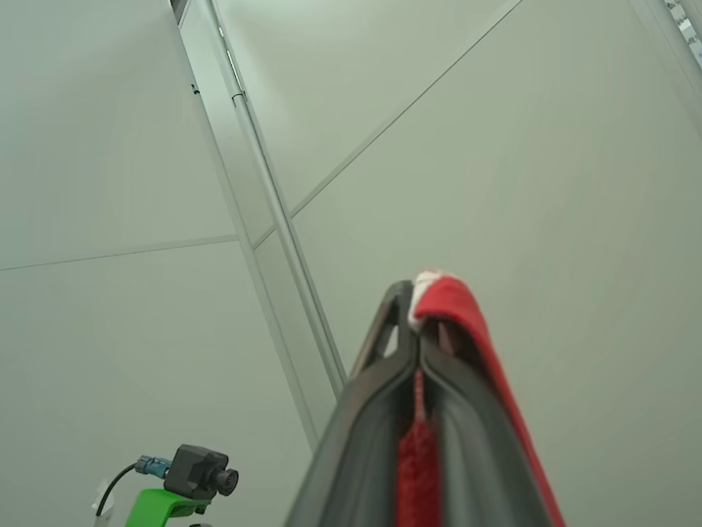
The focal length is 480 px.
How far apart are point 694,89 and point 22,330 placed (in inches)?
37.90

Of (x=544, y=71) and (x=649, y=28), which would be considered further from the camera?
(x=544, y=71)

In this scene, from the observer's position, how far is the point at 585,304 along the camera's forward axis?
0.574 meters

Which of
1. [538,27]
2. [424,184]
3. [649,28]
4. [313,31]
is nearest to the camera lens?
[649,28]

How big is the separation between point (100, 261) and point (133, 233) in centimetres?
7.5

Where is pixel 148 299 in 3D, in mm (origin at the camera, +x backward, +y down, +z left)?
(-907, 63, 360)

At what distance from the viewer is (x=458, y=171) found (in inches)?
26.50

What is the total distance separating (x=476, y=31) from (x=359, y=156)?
0.928 ft

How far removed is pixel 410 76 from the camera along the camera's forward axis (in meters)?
0.708

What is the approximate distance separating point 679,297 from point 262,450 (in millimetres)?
748

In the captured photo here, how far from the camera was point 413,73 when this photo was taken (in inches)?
27.64

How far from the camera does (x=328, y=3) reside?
81.0cm

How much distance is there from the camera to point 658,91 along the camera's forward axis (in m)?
0.472

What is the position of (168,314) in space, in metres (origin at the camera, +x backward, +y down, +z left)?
(-0.919, 0.093, 0.328)

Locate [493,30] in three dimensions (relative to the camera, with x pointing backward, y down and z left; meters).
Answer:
(-0.594, -0.299, -0.183)

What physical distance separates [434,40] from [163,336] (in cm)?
67.4

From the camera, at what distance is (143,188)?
95.6 centimetres

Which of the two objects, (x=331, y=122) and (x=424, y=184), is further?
(x=331, y=122)

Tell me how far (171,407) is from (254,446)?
0.166m

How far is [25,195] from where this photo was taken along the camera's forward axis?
849mm

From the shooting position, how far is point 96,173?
3.014 feet

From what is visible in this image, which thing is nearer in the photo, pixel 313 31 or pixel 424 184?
pixel 424 184

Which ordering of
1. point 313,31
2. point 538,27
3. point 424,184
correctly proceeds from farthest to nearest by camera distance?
point 313,31
point 424,184
point 538,27
